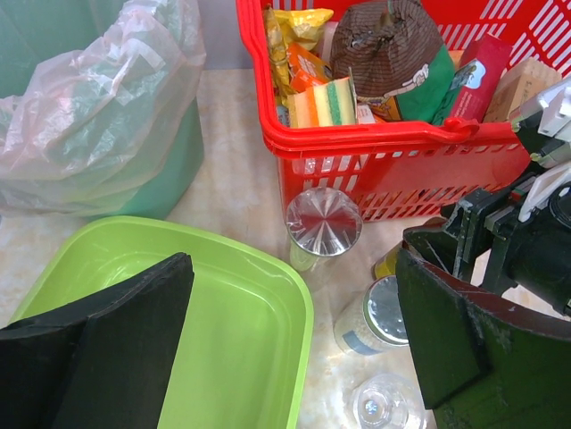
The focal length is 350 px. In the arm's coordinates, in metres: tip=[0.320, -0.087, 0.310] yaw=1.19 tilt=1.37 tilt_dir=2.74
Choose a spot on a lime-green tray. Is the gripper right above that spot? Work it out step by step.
Lime-green tray: at (241, 362)
Where the gripper would land: (273, 349)
Error right in the image ≈ -0.037 m
Error up in the image ≈ -0.014 m
Image right, in the arm's axes = (cos(yaw), sin(yaw)) = (cos(1.19), sin(1.19)) = (0.372, 0.928)
Image up, in the arm's axes = (-sin(yaw), cos(yaw)) = (-0.928, 0.372)
Move = error right × image right + error up × image up = -0.037 × (0.372, 0.928) + (-0.014) × (-0.928, 0.372) = (-0.001, -0.040) m
Goal = tip + move = (0.320, -0.087) + (-0.001, -0.040) = (0.319, -0.127) m
Length of the move = √((-0.001)² + (-0.040)²) = 0.040 m
Lined up (within 0.02 m)? 0.040 ≥ 0.02, so no
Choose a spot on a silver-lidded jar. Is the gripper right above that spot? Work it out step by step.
Silver-lidded jar: at (324, 222)
Where the gripper would land: (273, 349)
Error right in the image ≈ 0.038 m
Error up in the image ≈ 0.088 m
Image right, in the arm's axes = (cos(yaw), sin(yaw)) = (cos(1.19), sin(1.19)) = (0.372, 0.928)
Image up, in the arm's axes = (-sin(yaw), cos(yaw)) = (-0.928, 0.372)
Move = error right × image right + error up × image up = 0.038 × (0.372, 0.928) + 0.088 × (-0.928, 0.372) = (-0.068, 0.068) m
Goal = tip + move = (0.320, -0.087) + (-0.068, 0.068) = (0.252, -0.019) m
Length of the move = √((-0.068)² + 0.068²) = 0.096 m
Lined up (within 0.02 m)? 0.096 ≥ 0.02, so no
